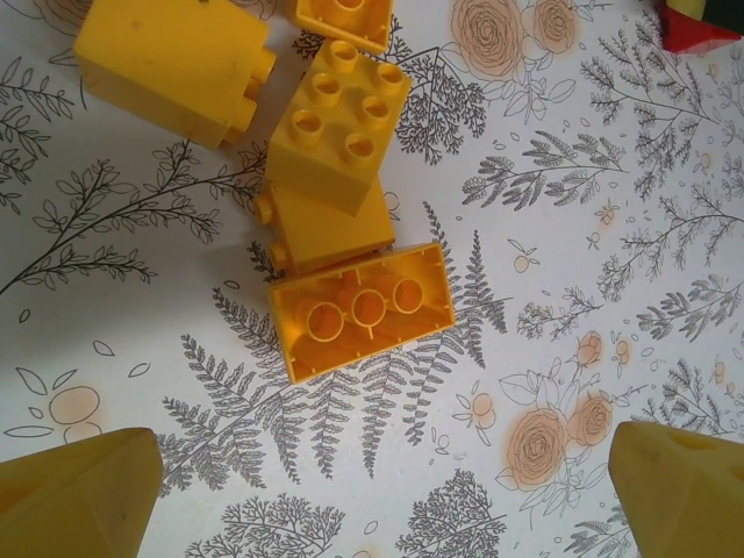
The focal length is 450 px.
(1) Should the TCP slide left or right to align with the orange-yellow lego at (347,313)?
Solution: left
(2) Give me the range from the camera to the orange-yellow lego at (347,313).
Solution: 0.152 metres
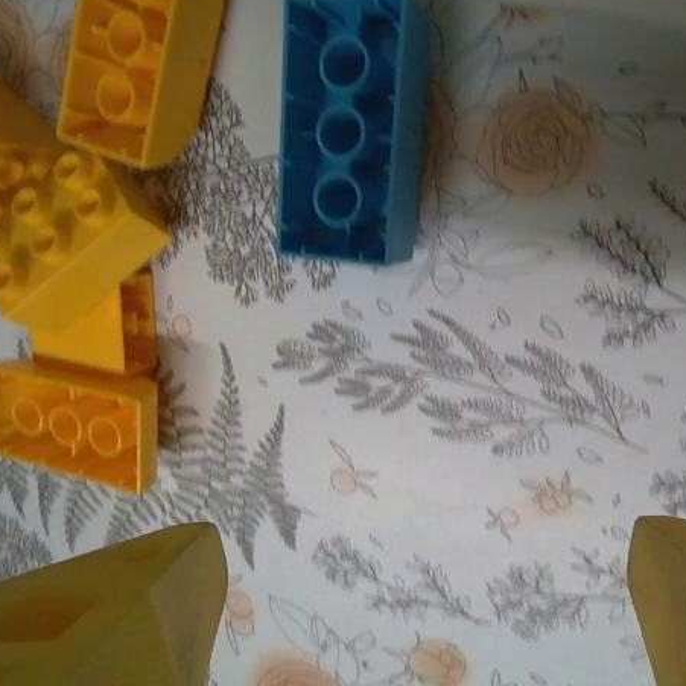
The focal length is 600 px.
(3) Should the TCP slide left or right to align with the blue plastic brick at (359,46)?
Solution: left
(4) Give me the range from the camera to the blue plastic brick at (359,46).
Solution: 0.140 metres
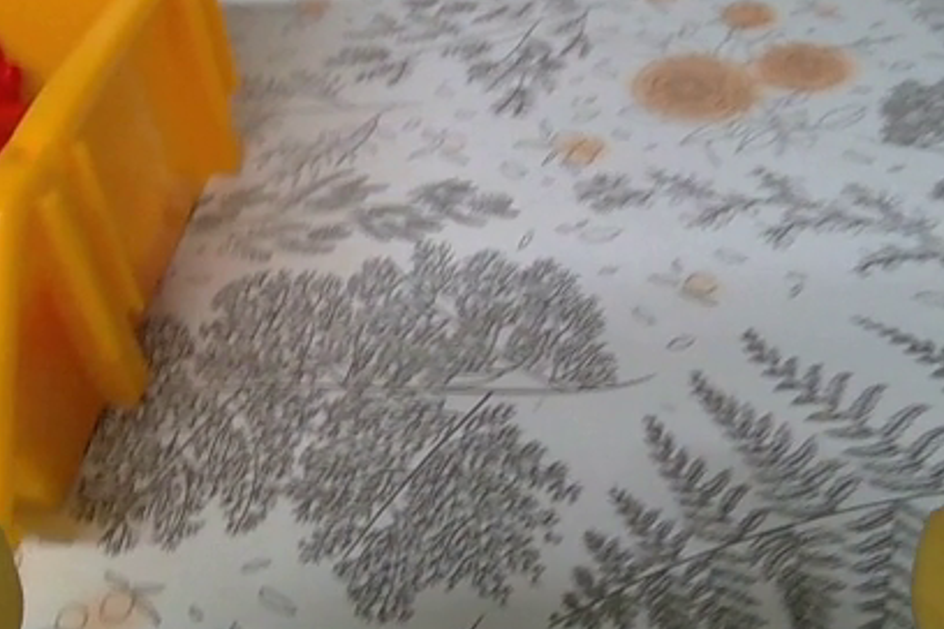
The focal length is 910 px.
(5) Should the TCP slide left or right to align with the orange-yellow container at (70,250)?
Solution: left
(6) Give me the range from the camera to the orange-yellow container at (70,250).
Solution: 0.178 metres
